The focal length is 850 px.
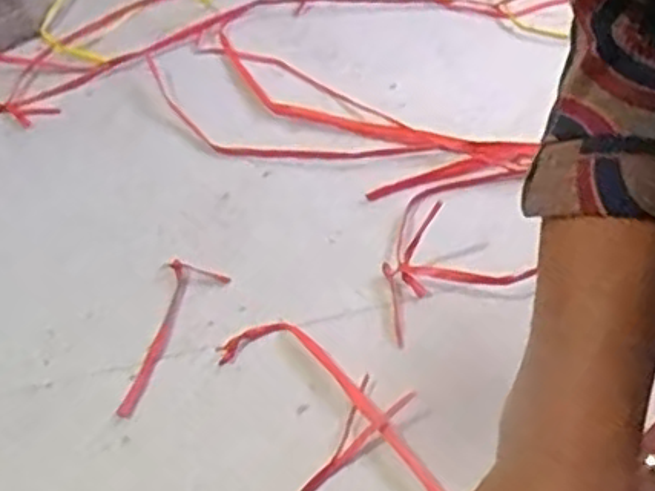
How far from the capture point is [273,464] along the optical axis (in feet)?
1.648

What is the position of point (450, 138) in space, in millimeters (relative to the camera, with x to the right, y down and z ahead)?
(101, -88, 698)

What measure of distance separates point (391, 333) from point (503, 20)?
1.288 ft

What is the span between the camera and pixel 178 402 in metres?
0.543

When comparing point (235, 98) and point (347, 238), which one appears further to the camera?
point (235, 98)

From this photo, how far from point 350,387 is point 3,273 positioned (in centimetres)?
26.6

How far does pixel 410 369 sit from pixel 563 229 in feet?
0.783

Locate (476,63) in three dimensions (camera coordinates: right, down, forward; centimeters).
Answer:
(13.7, -16.7, 77.6)

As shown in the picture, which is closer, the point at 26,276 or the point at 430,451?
the point at 430,451

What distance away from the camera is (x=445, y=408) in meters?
0.512

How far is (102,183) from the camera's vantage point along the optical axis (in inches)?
26.87

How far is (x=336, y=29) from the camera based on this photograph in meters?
0.844

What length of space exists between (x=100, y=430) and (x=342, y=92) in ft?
1.241

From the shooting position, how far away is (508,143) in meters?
0.682

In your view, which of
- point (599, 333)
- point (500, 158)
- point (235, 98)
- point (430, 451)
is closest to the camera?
point (599, 333)

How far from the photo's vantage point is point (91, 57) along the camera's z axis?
2.703 feet

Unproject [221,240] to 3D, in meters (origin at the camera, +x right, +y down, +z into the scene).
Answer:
(-0.079, -0.004, 0.640)

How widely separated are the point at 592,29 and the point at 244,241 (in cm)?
36.4

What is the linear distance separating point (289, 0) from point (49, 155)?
1.016ft

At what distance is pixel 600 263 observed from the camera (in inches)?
11.65

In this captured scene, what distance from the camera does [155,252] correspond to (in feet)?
2.059

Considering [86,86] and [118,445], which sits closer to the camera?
[118,445]

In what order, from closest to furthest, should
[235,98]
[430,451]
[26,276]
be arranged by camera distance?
[430,451] < [26,276] < [235,98]
